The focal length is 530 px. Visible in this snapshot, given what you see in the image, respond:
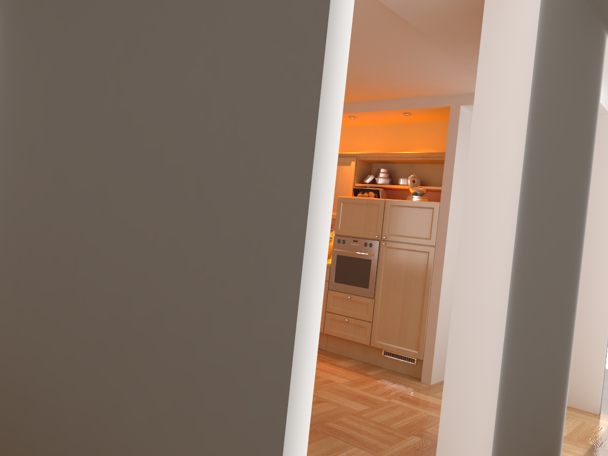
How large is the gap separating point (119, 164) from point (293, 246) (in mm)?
908

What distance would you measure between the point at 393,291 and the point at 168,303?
3770 mm

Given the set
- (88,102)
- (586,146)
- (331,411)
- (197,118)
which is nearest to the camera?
(197,118)

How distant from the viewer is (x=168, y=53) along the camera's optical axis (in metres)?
1.77

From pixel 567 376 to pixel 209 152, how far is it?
8.90 feet

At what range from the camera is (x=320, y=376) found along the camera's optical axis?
189 inches

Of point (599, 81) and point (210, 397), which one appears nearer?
point (210, 397)

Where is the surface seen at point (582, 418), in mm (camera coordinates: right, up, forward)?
(2306, -1579, 4356)

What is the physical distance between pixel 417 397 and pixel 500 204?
264 centimetres

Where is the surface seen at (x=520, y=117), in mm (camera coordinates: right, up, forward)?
(940, 478, 2287)

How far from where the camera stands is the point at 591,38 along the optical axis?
294cm

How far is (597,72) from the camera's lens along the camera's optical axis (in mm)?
3112

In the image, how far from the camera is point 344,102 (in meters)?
5.63

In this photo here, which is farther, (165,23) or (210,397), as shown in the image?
(165,23)

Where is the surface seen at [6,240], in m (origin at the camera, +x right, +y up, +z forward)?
(-1.43, -0.06, 2.54)

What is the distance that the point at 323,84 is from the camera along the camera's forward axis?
1.34m

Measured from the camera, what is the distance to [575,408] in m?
4.61

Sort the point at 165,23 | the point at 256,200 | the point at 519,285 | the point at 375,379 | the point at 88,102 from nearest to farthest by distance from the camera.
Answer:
the point at 256,200
the point at 165,23
the point at 88,102
the point at 519,285
the point at 375,379

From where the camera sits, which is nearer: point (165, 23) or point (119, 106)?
point (165, 23)

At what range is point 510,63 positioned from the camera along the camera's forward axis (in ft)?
7.64

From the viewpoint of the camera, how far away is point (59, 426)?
210 cm

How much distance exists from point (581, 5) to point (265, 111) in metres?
2.18

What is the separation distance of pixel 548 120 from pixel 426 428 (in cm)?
235
